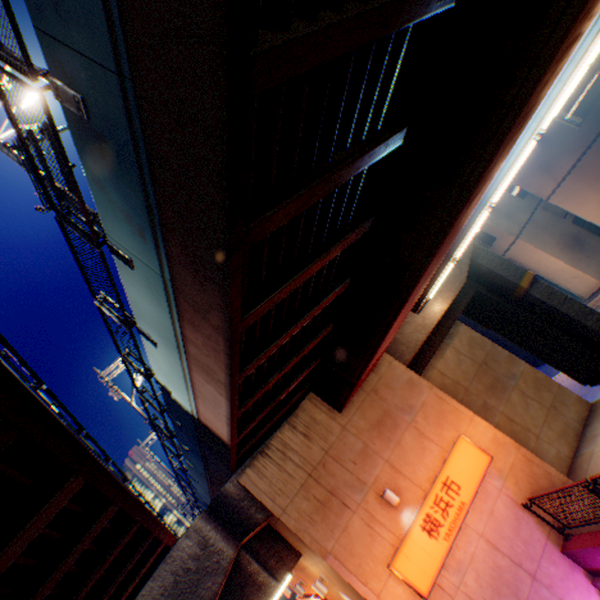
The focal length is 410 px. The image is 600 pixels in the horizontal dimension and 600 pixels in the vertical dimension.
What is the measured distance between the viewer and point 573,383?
2080 centimetres

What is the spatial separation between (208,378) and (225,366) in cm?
121

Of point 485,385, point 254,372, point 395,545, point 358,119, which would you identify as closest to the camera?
point 358,119

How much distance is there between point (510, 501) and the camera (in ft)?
40.3

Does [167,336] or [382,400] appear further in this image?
[382,400]

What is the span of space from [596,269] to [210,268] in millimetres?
31111

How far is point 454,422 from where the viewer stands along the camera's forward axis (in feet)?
44.2

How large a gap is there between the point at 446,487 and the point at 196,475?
1013cm

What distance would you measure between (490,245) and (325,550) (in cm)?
2589

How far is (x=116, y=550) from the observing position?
6867 millimetres

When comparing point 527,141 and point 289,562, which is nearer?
point 527,141

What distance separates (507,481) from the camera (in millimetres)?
12625

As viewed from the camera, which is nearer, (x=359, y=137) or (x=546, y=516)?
(x=359, y=137)

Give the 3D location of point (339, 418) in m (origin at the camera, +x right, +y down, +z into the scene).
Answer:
(1.17, 3.71, 12.98)

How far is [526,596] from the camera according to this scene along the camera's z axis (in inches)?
432

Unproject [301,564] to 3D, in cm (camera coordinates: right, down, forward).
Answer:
(1, 878, 1368)

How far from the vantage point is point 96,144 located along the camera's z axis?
4482mm

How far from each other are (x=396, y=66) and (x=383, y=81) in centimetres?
24

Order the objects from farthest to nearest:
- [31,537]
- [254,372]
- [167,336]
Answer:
[254,372] → [167,336] → [31,537]

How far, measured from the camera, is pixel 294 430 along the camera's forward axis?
41.2 feet

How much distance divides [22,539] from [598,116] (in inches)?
1130

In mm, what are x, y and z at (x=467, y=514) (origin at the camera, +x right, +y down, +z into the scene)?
(4635, 6024, 11905)

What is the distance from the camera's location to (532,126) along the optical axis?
1001cm
